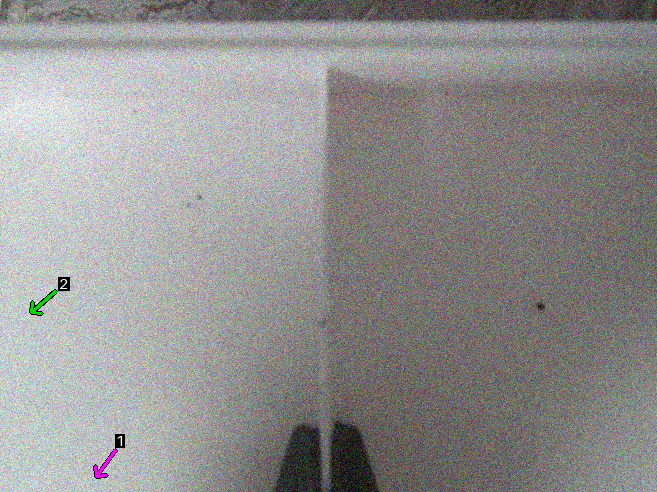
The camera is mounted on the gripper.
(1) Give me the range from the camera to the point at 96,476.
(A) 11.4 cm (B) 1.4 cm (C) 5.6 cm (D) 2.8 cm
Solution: (A) 11.4 cm
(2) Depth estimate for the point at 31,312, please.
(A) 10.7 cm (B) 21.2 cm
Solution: (A) 10.7 cm
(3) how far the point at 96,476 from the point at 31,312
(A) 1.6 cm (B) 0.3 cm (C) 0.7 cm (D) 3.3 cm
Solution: (D) 3.3 cm
